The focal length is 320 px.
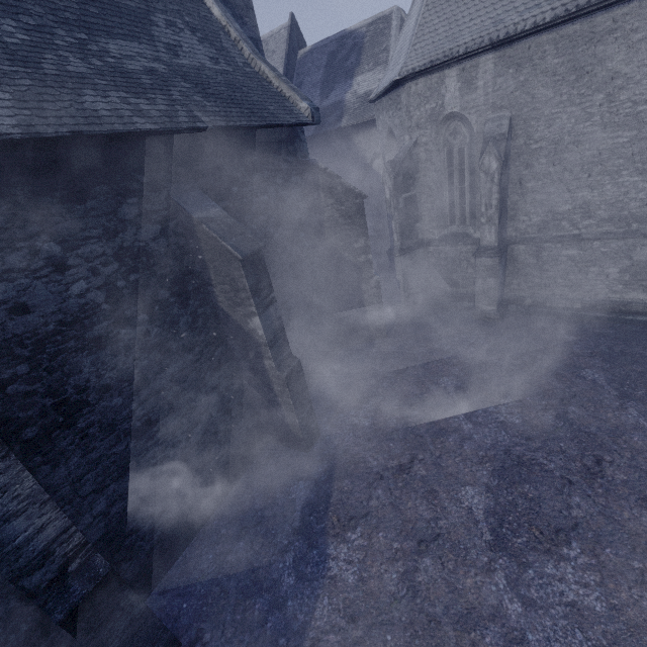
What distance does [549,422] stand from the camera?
6941 millimetres

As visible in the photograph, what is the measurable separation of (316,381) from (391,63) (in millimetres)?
11723

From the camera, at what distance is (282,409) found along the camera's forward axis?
23.7ft

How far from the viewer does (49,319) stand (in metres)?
4.23

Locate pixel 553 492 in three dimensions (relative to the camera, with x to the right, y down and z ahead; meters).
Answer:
(4.02, 2.96, 5.66)

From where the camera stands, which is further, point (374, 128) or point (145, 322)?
point (374, 128)

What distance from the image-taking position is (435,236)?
12078mm

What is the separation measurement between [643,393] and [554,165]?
631cm

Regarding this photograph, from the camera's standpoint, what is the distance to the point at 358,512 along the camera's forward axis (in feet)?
20.0

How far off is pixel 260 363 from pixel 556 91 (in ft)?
33.3

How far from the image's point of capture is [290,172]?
8500mm

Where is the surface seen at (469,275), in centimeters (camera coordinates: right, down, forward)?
(534, -176, 1183)

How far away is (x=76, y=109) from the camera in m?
4.18

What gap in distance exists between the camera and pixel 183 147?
5.80m

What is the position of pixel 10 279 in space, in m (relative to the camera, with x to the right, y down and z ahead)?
(-3.77, -0.53, 3.90)

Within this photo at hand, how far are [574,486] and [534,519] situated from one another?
3.40 ft

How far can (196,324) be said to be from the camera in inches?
244

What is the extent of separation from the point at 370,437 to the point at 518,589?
363cm

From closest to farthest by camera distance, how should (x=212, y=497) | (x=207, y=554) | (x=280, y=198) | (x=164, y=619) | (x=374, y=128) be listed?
(x=164, y=619) < (x=207, y=554) < (x=212, y=497) < (x=280, y=198) < (x=374, y=128)

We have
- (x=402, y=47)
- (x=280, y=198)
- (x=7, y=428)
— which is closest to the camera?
(x=7, y=428)

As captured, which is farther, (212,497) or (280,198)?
(280,198)

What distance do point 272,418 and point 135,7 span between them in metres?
8.80

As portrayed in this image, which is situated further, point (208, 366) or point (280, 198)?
point (280, 198)
